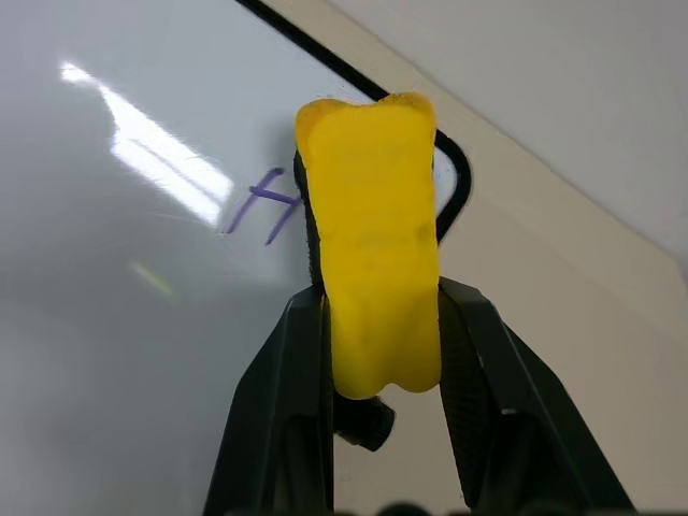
point <226, 231> further than 60 millimetres from cam
Return a boolean.
true
Does the camera see the eraser seen at <374, 284> from a shorter distance than point <285, 223>? Return a boolean.
true
How far is point <461, 355> from me, looking through this camera? No need to be exact. Don't use digits.
seventy-nine millimetres
What's the range from the camera to point <389, 214>? No need to be exact. Don't use digits.
ninety-two millimetres
Can you measure the eraser seen at <374, 284> to point <354, 268>? No need to be exact. Don't use digits.
six millimetres
